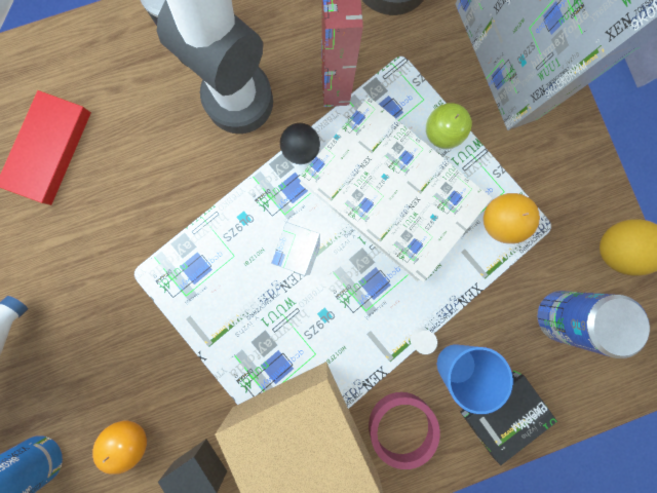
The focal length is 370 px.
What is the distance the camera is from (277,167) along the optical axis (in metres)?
0.550

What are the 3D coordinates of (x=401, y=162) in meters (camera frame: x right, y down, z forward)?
(0.102, -0.117, 0.521)

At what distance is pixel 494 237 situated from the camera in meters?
0.518

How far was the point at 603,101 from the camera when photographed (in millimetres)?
1546

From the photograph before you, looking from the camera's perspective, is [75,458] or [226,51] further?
[75,458]

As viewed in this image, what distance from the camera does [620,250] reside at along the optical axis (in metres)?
0.498

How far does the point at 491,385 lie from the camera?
48.6cm

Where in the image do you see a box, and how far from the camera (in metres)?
(340, 49), 0.416 metres

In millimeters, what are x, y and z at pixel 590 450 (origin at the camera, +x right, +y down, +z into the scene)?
(1015, 788, 1443)

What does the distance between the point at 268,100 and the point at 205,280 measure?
27.1 cm

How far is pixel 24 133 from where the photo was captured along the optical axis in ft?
1.722

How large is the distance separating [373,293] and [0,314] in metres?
0.488

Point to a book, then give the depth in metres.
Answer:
(394, 190), 0.518 metres

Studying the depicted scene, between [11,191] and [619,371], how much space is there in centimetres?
89.9

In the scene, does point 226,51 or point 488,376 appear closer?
point 226,51

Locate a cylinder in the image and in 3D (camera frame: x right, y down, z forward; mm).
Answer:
(423, 341), at (131, 131, 516)

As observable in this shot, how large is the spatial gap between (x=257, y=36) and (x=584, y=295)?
499 mm

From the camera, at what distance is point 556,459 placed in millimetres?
1438

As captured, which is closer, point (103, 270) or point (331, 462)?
point (331, 462)

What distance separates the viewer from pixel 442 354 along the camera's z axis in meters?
0.517
